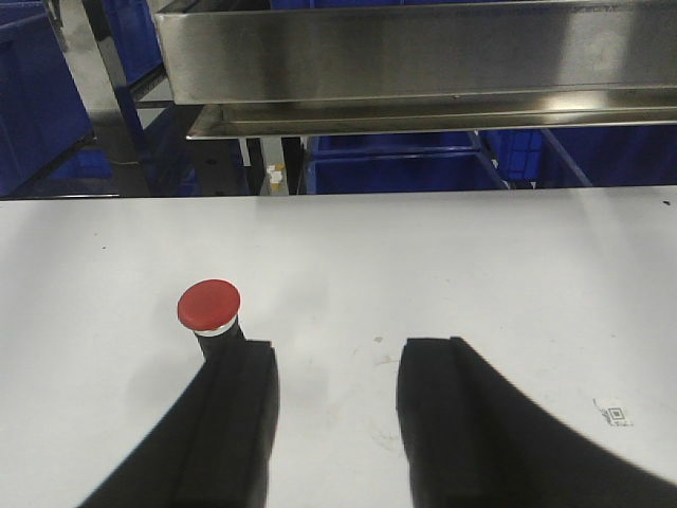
How much depth separates the surface at (436, 47) from the surface at (28, 145)? Measure in centimeters. Round it.
25 centimetres.

Please tell me the depth of the red button at pixel (209, 305) as seen from the camera. Measure in centimeters. Round it.
33 centimetres.

Taking the surface at (125, 489) as the closer one, how much farther is the surface at (437, 234)? Measure in centimeters. Round it.
37 centimetres.

depth of the surface at (141, 171)
Measure in centimeters. Round it.
60 centimetres.

dist the red button at pixel (209, 305) to the surface at (533, 318)? Measure in centimeters. Round it.
23 centimetres.

From the camera's point of view, is the surface at (31, 337) more than 16 centimetres away?
Yes.

